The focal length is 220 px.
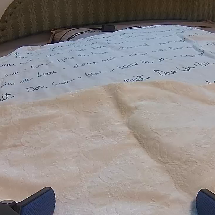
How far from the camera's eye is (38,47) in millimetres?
638

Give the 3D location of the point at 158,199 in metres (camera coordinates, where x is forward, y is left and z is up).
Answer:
(0.131, -0.032, -0.059)

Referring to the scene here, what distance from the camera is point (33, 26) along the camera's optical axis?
1.283 metres

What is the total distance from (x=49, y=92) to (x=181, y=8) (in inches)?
70.92

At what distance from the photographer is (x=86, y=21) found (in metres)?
1.429

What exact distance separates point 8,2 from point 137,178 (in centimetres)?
142.4

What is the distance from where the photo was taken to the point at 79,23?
4.635ft

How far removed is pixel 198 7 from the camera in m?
1.799

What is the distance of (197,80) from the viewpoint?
311 mm

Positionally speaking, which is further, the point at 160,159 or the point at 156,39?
the point at 156,39

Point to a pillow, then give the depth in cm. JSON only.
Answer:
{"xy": [69, 33], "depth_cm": 115.6}

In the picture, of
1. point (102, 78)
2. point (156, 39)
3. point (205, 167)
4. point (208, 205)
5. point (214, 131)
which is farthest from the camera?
point (156, 39)

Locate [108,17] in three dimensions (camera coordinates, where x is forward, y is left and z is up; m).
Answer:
(1.485, 0.000, 0.642)

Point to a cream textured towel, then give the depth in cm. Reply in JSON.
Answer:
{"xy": [132, 142], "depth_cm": 17.6}

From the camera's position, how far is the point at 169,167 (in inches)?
6.18

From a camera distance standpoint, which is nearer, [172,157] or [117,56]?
[172,157]

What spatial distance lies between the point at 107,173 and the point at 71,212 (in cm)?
4.0

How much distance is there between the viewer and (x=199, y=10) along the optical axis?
1822 millimetres

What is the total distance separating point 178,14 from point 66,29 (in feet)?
3.343
